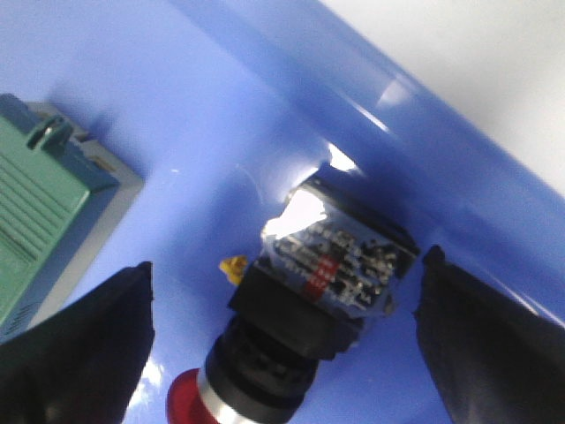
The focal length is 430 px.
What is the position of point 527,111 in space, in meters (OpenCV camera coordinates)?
(0.069, -0.023, 0.123)

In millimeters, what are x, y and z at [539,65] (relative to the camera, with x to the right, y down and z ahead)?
(71, -35, 121)

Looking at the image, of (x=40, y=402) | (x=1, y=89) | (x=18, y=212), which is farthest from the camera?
(x=1, y=89)

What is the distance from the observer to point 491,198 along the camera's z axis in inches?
3.91

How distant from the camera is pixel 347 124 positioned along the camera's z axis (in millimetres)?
116

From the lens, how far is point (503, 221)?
100 millimetres

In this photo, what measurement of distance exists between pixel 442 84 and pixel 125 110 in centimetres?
10.0

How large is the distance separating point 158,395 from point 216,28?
0.127 meters

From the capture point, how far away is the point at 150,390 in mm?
158

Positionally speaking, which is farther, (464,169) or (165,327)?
(165,327)

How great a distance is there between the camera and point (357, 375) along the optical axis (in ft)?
0.460

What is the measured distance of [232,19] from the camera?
11.7 cm

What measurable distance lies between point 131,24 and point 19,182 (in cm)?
6.0

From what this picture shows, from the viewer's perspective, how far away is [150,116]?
143mm

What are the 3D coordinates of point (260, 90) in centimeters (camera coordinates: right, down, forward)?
(-0.7, -3.1, 13.4)

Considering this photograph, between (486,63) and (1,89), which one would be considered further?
(1,89)

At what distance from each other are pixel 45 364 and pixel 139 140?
0.090 meters

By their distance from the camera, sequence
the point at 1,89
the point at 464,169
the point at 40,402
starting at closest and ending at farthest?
the point at 40,402 → the point at 464,169 → the point at 1,89

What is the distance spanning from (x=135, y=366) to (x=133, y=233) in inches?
2.34

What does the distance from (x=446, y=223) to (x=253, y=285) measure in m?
0.057

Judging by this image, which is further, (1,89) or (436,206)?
(1,89)

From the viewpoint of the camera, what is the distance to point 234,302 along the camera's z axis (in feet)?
0.364

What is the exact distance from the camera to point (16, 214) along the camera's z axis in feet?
0.401
